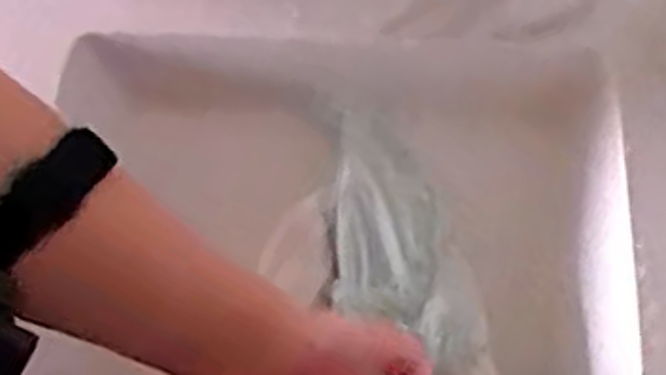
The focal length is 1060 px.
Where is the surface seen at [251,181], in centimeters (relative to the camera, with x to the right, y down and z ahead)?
(-5.3, -0.4, 70.5)

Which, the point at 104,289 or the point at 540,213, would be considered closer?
the point at 104,289

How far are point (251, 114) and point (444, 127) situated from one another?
0.129 meters

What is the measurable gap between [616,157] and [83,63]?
346 mm

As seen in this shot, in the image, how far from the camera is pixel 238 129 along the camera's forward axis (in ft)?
2.323

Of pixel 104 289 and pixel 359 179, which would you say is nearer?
pixel 104 289

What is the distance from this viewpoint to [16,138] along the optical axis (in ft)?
1.495

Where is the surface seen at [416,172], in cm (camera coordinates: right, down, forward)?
(5.6, -1.0, 70.1)

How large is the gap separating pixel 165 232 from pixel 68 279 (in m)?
0.048

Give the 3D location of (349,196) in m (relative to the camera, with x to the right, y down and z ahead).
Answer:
(0.011, 0.006, 0.668)

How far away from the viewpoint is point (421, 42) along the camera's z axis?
2.258 feet

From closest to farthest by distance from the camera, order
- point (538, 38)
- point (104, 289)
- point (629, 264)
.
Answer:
point (104, 289), point (629, 264), point (538, 38)

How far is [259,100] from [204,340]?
0.245 metres

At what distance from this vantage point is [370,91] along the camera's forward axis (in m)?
0.699

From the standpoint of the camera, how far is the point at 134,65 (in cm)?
70.4

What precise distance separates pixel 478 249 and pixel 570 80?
0.408 ft

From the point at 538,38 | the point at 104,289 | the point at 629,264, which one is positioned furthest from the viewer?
the point at 538,38

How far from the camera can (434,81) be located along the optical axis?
2.253ft

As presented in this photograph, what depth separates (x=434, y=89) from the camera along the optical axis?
688 mm

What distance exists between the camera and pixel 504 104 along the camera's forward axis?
2.205 ft

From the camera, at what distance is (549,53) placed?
66.5 cm

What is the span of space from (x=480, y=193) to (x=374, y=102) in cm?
9.2
